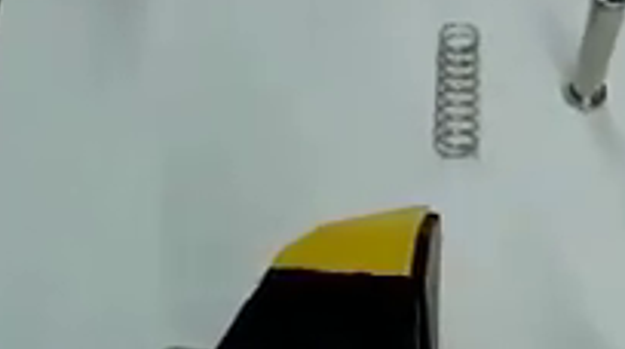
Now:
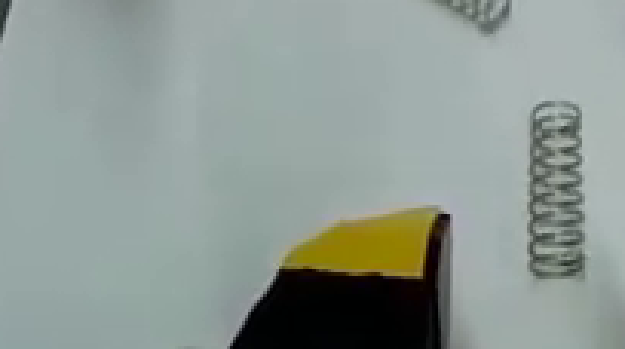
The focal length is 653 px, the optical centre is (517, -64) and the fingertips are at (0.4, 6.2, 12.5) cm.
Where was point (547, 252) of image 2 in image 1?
[450, 139]
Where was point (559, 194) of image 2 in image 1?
[460, 94]
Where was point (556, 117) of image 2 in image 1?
[458, 36]
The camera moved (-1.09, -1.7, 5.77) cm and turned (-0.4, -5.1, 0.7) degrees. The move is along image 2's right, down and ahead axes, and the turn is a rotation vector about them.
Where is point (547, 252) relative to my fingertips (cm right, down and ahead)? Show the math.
Match in image 1: (450, 139)
Lens distortion: too large to triangulate
Depth ≈ 16.6 cm
Right of the camera ≈ 0.8 cm
Down from the camera ≈ 8.8 cm
From the fingertips = (right, down, depth) - fingertips = (0.8, 8.8, 16.6) - (0.4, 6.2, 12.5) = (0.4, 2.6, 4.1) cm
If I closed now, would that point be between the fingertips? no
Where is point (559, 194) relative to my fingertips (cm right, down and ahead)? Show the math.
Match in image 1: (460, 94)
Lens distortion: too large to triangulate
Depth ≈ 18.0 cm
Right of the camera ≈ 1.2 cm
Down from the camera ≈ 7.5 cm
From the fingertips = (right, down, depth) - fingertips = (1.2, 7.5, 18.0) - (0.4, 6.2, 12.5) = (0.8, 1.3, 5.5) cm
If I closed now, would that point be between the fingertips? no
